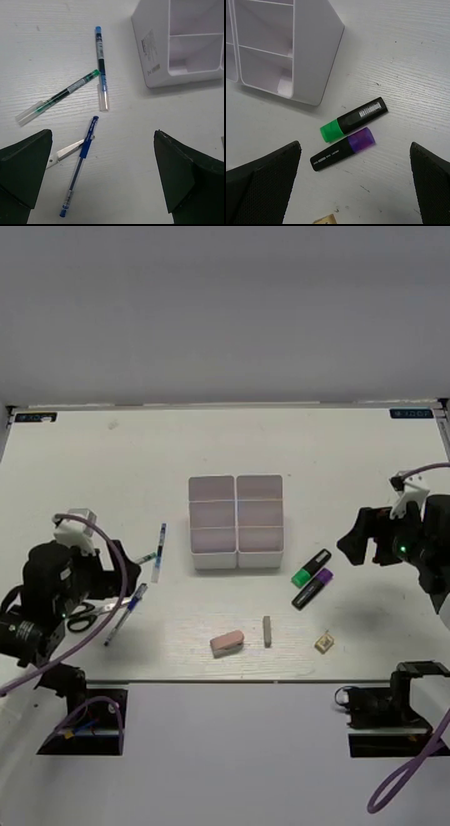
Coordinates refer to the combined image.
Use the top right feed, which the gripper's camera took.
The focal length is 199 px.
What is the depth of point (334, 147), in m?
0.29
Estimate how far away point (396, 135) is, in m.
0.28
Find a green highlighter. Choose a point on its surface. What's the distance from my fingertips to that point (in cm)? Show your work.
Where the fingertips would meet: pixel (354, 146), depth ≈ 14.9 cm
Green highlighter: pixel (353, 120), depth ≈ 28.4 cm
Ahead = object depth - fingertip depth = 28.4 - 14.9 = 13.5 cm
Right of the fingertips ≈ -0.8 cm
Down from the fingertips ≈ -2.3 cm
Distance = √(ahead² + right² + down²) = √(13.5² + (-0.8)² + (-2.3)²) = 13.7 cm
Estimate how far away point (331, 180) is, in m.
0.30
